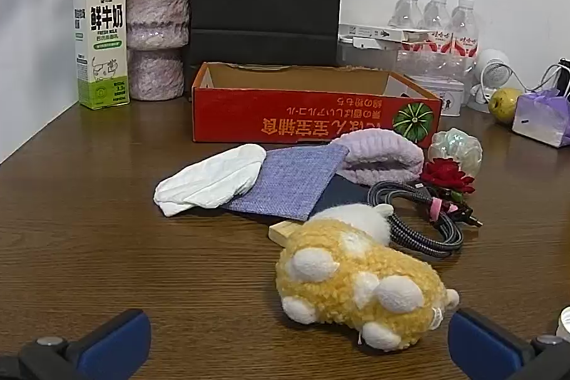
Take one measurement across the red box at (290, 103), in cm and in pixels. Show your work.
Real size ≈ 32.6 cm
Edges: (192, 101), (441, 108)
Size in the image = √((441 - 192)² + (108 - 101)²) = 249 px
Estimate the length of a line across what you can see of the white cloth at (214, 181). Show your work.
Real size ≈ 10.2 cm
Edges: (157, 204), (261, 163)
Size in the image = √((261 - 157)² + (204 - 163)²) = 112 px
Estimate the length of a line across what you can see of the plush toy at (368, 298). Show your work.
Real size ≈ 9.6 cm
Edges: (308, 220), (405, 347)
Size in the image = √((405 - 308)² + (347 - 220)²) = 160 px
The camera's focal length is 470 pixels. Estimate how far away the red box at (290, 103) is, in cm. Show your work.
Distance = focal length × real size / size in the image = 470 × 32.6 / 249 = 61.5 cm
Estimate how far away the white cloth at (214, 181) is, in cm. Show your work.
Distance = focal length × real size / size in the image = 470 × 10.2 / 112 = 42.8 cm
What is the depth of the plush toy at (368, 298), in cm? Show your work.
Distance = focal length × real size / size in the image = 470 × 9.6 / 160 = 28.2 cm
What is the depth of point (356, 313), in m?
0.26
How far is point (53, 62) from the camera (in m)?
0.84
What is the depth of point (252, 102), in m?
0.57
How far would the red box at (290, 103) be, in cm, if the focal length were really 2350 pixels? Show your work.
Distance = focal length × real size / size in the image = 2350 × 32.6 / 249 = 307.7 cm
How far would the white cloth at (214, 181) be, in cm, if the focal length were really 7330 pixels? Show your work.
Distance = focal length × real size / size in the image = 7330 × 10.2 / 112 = 667.6 cm
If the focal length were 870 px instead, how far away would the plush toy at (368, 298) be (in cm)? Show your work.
Distance = focal length × real size / size in the image = 870 × 9.6 / 160 = 52.2 cm
